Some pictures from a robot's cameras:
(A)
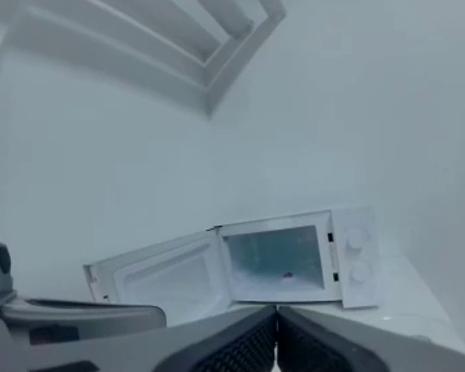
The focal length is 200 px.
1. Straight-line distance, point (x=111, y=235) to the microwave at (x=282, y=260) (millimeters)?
618
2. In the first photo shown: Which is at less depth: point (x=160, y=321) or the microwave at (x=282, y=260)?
point (x=160, y=321)
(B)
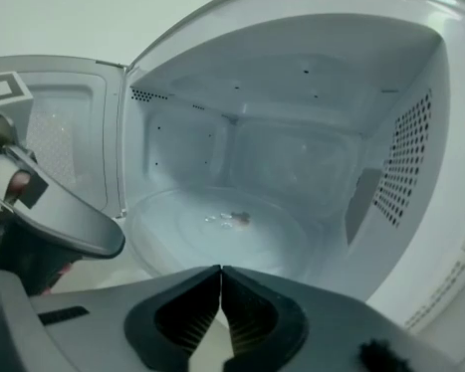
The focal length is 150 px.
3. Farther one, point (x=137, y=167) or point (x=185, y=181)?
point (x=185, y=181)
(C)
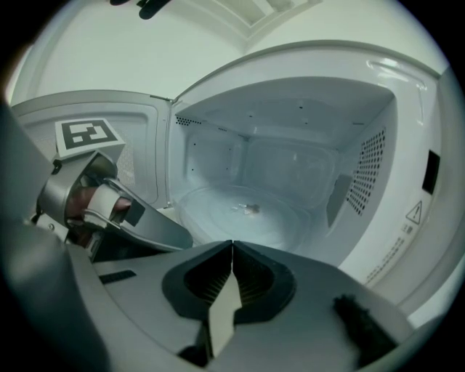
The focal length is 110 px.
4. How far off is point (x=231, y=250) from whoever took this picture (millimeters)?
99
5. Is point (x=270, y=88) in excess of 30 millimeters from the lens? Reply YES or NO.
YES
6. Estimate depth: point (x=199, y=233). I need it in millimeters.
167
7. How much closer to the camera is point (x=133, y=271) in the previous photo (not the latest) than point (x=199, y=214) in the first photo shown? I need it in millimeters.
779
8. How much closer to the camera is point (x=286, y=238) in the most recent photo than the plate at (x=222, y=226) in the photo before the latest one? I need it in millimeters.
49
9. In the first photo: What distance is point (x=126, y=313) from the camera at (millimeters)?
112
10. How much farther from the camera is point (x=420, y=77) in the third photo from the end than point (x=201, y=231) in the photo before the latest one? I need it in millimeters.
362
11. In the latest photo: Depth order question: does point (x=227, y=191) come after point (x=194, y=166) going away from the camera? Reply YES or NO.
YES
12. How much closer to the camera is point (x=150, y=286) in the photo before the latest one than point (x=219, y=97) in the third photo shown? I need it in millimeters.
37
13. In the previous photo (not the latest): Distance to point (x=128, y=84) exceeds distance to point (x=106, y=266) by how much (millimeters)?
25
